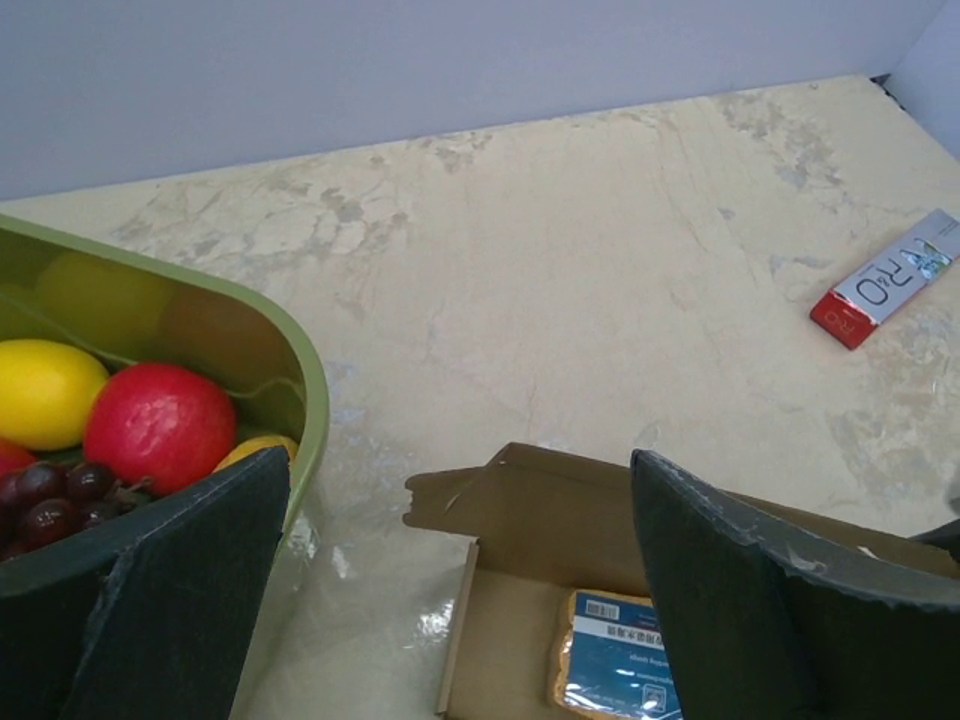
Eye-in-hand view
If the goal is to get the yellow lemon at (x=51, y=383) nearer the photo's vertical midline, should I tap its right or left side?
left
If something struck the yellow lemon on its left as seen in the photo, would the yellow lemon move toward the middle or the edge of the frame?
the middle
